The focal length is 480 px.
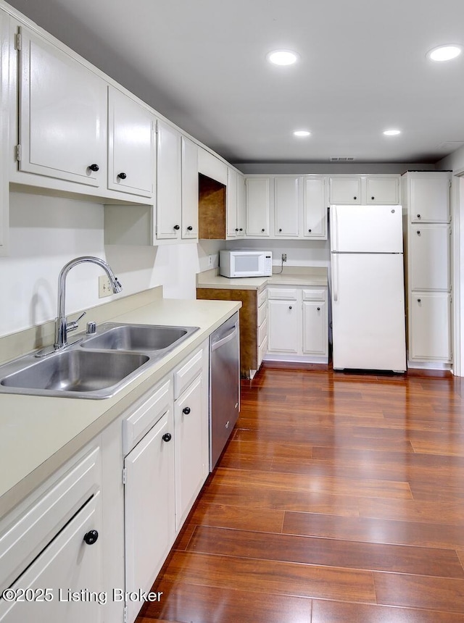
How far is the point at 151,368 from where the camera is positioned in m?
1.70

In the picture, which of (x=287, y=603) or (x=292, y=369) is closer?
(x=287, y=603)

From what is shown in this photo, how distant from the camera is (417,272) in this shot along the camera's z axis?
4.95 metres

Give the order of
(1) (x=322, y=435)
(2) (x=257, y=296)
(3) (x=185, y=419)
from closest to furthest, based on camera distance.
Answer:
(3) (x=185, y=419), (1) (x=322, y=435), (2) (x=257, y=296)

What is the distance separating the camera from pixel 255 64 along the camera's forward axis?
2.46 meters

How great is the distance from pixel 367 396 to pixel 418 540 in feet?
6.84

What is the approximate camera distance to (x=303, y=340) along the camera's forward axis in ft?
17.0

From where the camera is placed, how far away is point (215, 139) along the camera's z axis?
4336 mm

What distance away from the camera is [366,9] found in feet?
6.20

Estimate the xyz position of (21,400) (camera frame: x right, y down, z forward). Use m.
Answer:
(-0.61, 0.26, 1.38)

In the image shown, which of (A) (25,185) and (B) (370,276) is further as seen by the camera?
(B) (370,276)

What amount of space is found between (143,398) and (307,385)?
309cm

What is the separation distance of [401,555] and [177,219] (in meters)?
2.16

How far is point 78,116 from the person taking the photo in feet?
5.73

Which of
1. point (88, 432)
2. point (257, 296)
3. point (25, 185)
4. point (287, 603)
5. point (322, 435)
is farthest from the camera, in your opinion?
point (257, 296)

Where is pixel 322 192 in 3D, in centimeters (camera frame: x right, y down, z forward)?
(102, -135, 538)

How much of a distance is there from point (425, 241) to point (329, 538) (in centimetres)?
359

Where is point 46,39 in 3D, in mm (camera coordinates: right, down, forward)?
(-595, -871, 1525)

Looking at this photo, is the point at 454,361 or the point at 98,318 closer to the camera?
the point at 98,318

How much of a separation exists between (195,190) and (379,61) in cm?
146

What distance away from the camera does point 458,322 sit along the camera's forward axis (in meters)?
4.82

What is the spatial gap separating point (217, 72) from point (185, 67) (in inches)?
7.2

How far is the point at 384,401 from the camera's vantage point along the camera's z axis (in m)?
4.07
